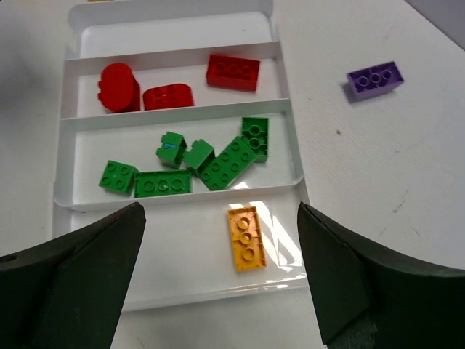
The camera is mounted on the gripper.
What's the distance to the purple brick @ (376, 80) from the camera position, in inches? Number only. 13.9
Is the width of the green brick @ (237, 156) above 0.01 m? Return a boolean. True
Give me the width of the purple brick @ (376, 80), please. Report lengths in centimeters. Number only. 3.6
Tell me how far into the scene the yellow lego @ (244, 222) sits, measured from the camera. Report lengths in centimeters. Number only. 30.9
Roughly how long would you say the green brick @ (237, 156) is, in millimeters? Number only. 64
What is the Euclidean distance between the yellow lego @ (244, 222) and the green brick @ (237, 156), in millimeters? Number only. 71
